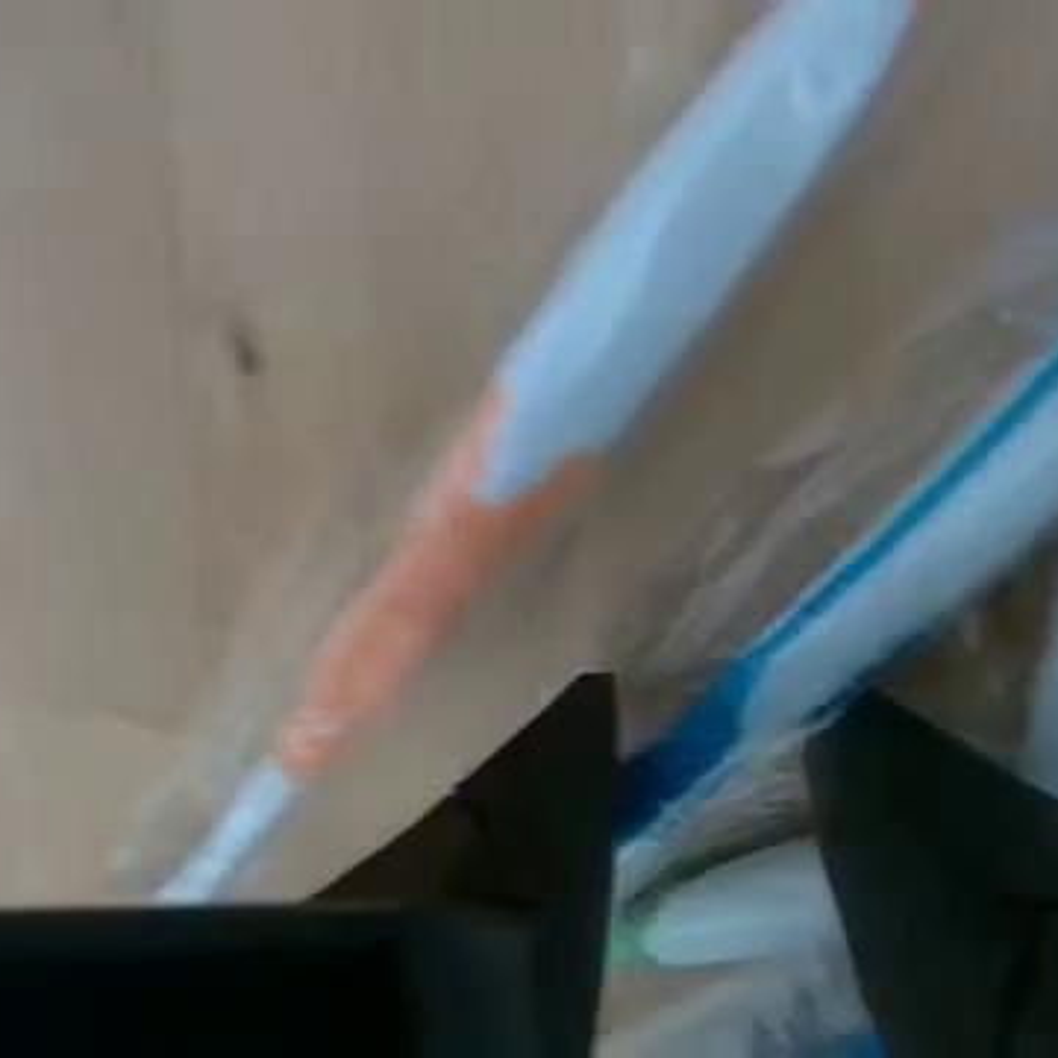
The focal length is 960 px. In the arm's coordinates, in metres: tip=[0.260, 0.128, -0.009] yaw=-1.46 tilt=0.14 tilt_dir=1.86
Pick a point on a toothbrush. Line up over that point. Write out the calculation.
Toothbrush: pixel (659, 263)
Spot straight below the gripper: (706, 703)
Offset right in the image ~ -0.005 m
Offset up in the image ~ 0.050 m
Image right, in the arm's axes = (cos(yaw), sin(yaw)) = (cos(-1.46), sin(-1.46)) = (0.111, -0.994)
Image up, in the arm's axes = (-sin(yaw), cos(yaw)) = (0.994, 0.111)
Move = offset right * image right + offset up * image up = -0.005 * (0.111, -0.994) + 0.050 * (0.994, 0.111) = (0.049, 0.011) m
Target = tip + move = (0.260, 0.128) + (0.049, 0.011) = (0.309, 0.139) m
Distance to move = sqrt(0.049**2 + 0.011**2) = 0.050 m
Lined up before the move (within 0.02 m)? 0.050 >= 0.02, so no
